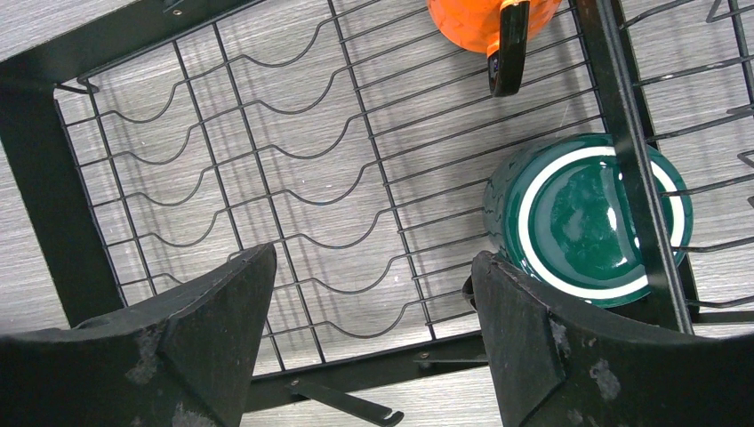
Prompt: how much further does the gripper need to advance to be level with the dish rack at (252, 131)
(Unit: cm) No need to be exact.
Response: Estimated 15 cm.

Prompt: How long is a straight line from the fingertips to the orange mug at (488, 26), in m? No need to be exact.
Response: 0.15 m away.

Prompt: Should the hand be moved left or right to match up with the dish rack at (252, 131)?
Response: Should be left.

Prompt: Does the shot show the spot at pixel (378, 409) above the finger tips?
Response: No.

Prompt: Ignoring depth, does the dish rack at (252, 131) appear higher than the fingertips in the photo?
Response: Yes.

